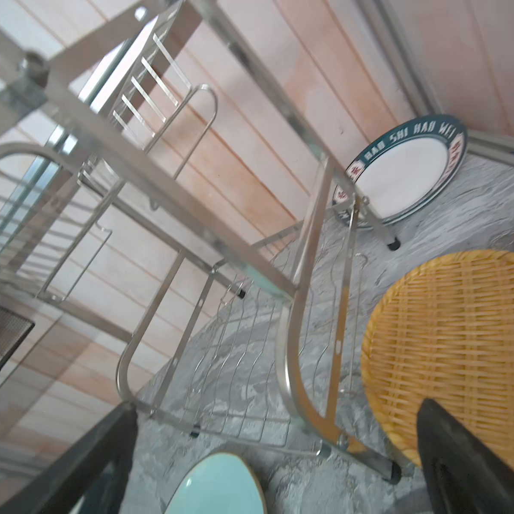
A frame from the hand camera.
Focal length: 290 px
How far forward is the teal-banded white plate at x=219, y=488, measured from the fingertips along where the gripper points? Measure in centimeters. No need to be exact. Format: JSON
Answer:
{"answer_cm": 13}
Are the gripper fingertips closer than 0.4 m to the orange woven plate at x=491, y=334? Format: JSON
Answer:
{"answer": true}
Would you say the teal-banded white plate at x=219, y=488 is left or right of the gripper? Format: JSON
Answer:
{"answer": "left"}
